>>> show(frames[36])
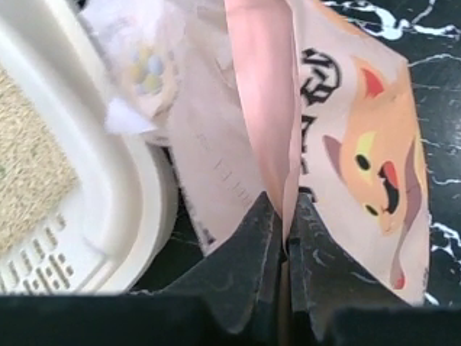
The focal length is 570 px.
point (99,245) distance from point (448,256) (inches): 8.6
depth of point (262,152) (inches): 5.0
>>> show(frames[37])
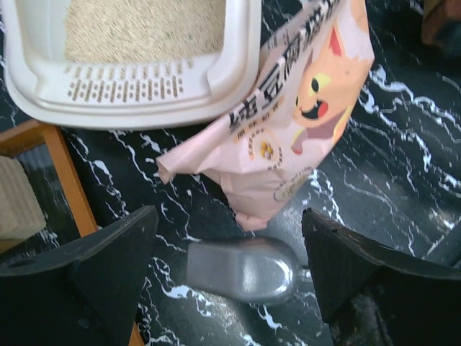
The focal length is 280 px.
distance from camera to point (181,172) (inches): 7.5
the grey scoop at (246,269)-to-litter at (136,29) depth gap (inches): 3.1
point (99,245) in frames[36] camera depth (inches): 13.5
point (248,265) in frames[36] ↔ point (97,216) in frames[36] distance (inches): 10.3
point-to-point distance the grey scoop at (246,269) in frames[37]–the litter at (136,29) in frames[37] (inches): 13.8
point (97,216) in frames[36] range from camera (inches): 13.5
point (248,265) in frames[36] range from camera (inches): 3.7
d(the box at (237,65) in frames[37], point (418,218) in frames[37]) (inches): 11.4
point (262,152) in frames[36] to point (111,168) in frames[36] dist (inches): 9.0
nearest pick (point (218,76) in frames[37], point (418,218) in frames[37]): point (218,76) in frames[37]
